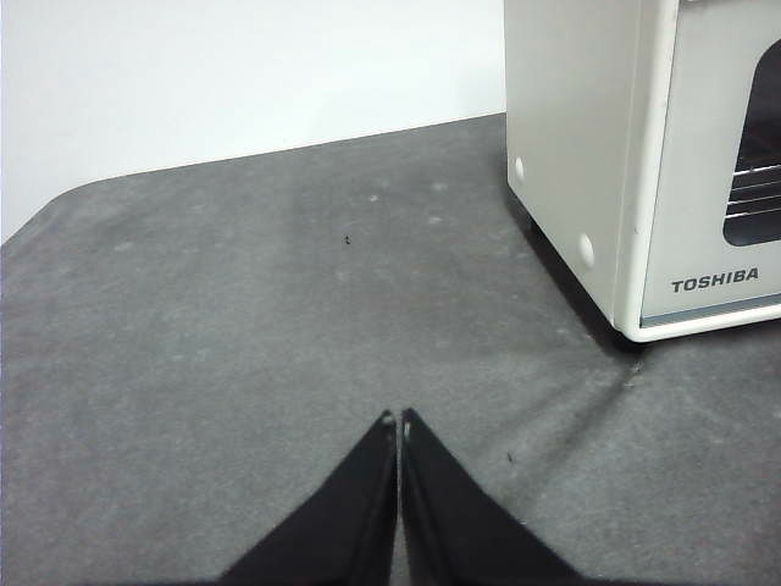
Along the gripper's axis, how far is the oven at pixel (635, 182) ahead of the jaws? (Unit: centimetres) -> 13 cm
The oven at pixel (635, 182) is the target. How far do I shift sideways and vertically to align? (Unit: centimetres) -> right 10 cm and up 3 cm
